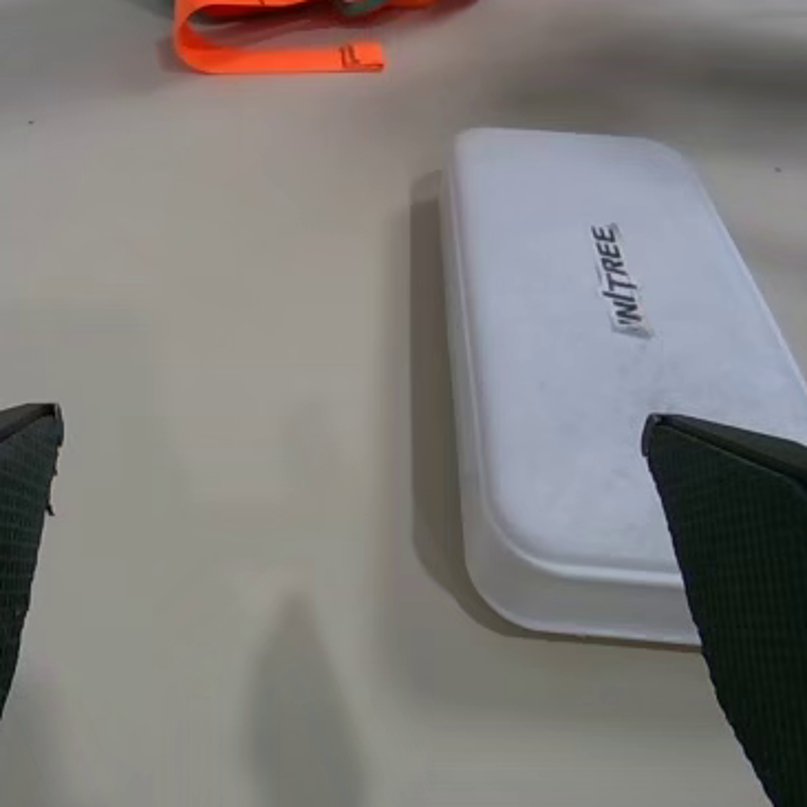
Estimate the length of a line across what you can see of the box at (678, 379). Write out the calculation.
Real size ≈ 8.5 cm
Endpoints: (453, 398), (801, 370)
Size in pixels = √((801 - 453)² + (398 - 370)²) = 349 px
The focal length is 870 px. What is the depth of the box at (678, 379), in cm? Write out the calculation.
Depth = focal length · real size / size in pixels = 870 · 8.5 / 349 = 21.2 cm
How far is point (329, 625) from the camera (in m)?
0.188
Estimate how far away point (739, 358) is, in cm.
21.2
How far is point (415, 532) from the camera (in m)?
0.204
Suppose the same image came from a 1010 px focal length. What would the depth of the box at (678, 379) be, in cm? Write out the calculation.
Depth = focal length · real size / size in pixels = 1010 · 8.5 / 349 = 24.6 cm
